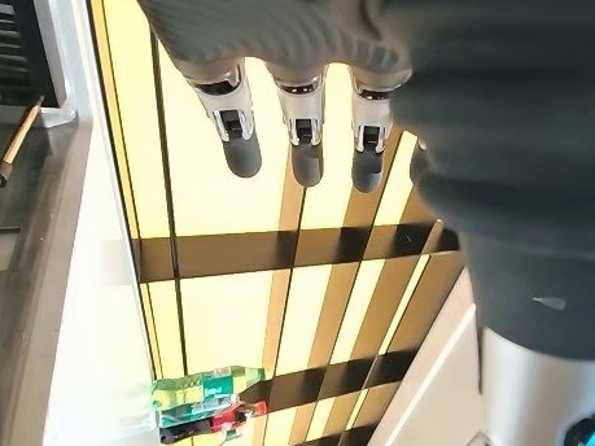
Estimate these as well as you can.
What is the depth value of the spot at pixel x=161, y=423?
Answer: I'd estimate 0.767 m.
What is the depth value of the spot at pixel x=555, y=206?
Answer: I'd estimate 0.057 m.
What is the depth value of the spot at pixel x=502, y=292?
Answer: I'd estimate 0.069 m.
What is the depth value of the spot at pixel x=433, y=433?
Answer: I'd estimate 1.019 m.
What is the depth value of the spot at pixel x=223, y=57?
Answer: I'd estimate 0.098 m.
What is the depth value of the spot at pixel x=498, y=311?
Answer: I'd estimate 0.072 m.
